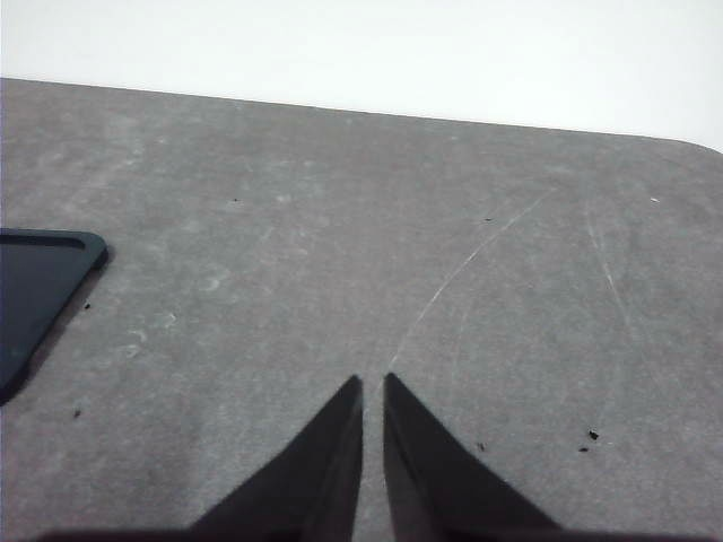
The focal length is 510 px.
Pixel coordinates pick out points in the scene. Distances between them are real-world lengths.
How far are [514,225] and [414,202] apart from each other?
9.3cm

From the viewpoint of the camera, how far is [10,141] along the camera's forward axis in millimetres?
496

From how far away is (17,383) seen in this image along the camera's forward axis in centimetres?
25.5

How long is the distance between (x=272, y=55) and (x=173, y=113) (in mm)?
146

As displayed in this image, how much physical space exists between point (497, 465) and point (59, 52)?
0.704 m

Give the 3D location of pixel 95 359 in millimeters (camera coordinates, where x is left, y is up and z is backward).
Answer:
(149, -49, -277)

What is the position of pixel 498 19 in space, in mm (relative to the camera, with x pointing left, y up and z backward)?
(-159, 310, -634)

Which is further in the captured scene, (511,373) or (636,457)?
(511,373)

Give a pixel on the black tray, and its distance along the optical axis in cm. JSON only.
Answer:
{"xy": [34, 296], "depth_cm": 30.8}

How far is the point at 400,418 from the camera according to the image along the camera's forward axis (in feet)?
0.319

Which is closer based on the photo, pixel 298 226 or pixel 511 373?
pixel 511 373

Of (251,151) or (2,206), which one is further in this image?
(251,151)

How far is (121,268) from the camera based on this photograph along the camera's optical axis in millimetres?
348

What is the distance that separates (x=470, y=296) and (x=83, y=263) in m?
0.260

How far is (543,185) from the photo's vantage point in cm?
54.1

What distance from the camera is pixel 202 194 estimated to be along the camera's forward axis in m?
0.446

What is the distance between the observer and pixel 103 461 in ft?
0.751

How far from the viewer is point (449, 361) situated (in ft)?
0.995
